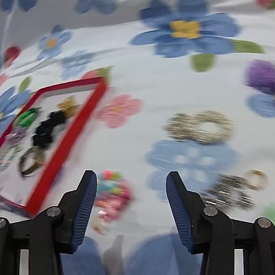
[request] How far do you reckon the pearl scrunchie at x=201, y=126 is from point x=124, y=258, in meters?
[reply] approx. 0.189 m
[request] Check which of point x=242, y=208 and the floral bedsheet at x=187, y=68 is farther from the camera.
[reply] the floral bedsheet at x=187, y=68
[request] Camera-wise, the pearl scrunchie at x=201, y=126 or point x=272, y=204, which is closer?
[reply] point x=272, y=204
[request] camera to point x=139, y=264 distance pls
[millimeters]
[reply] approx. 139 mm
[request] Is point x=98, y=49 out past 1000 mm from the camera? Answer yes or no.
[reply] no
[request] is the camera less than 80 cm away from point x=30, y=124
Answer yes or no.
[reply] yes
